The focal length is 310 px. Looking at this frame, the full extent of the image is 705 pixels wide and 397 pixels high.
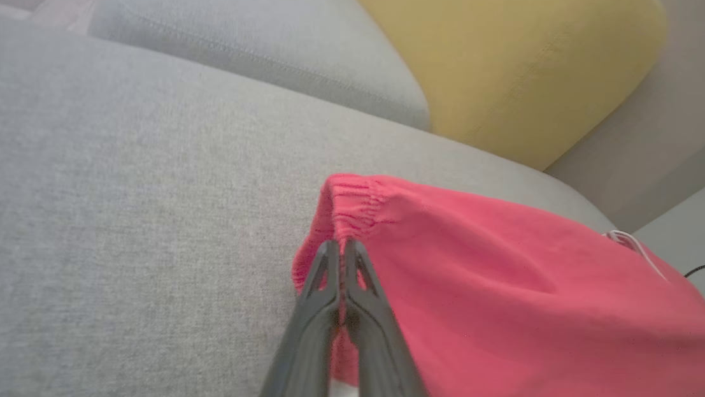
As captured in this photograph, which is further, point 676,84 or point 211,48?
point 676,84

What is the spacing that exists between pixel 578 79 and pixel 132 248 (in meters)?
0.694

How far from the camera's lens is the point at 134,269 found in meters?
0.126

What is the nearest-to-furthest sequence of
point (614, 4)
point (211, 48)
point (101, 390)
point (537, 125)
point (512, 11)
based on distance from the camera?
point (101, 390), point (211, 48), point (614, 4), point (512, 11), point (537, 125)

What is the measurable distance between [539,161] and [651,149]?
0.643ft

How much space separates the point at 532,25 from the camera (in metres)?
0.537

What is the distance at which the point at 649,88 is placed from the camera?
636 mm

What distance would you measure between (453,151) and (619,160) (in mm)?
511

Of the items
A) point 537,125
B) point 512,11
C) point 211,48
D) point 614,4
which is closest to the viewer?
point 211,48

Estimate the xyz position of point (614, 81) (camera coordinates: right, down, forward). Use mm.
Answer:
(483, -216, 589)

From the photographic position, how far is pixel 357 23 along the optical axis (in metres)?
0.703

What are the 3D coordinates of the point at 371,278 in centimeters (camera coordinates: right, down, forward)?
(0.5, 2.2, 8.5)

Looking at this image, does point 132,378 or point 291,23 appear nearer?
point 132,378

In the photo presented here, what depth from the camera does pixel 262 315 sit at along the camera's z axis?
138 mm

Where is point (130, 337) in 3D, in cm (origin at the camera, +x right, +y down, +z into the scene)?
(-8.4, 5.3, 10.9)

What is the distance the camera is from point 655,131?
61.9cm

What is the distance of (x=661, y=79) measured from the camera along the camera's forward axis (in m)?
0.623

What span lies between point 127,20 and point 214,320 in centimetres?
42.3

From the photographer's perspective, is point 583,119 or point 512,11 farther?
point 583,119

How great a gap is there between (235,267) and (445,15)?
2.459 feet

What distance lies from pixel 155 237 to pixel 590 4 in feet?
2.162

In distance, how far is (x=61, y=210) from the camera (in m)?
0.129

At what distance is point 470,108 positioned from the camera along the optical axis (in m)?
0.622
